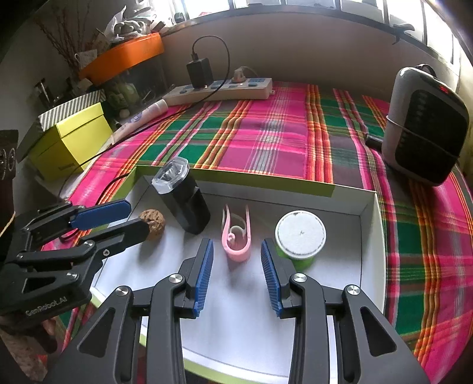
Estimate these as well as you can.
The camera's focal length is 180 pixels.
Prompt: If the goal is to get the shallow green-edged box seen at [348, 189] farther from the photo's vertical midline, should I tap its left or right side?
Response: left

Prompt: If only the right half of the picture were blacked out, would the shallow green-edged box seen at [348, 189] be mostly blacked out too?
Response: yes

